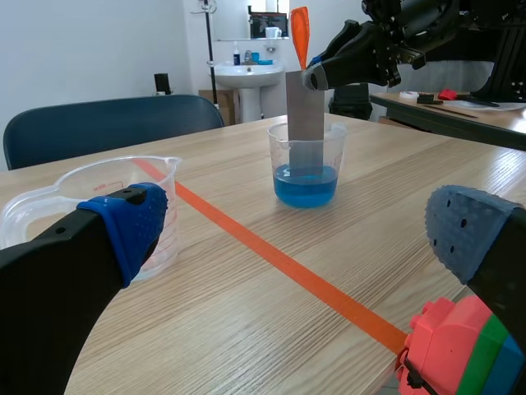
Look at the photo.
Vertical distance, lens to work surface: 184 millimeters
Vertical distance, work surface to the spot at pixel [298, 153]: 73 millimeters
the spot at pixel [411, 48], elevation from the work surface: 174 millimeters
